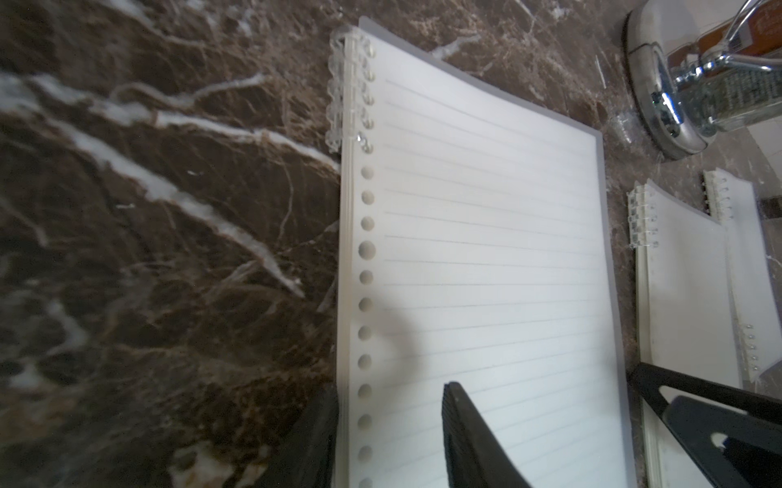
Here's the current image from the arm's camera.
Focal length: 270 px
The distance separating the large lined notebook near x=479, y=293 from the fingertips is 6.2 centimetres.
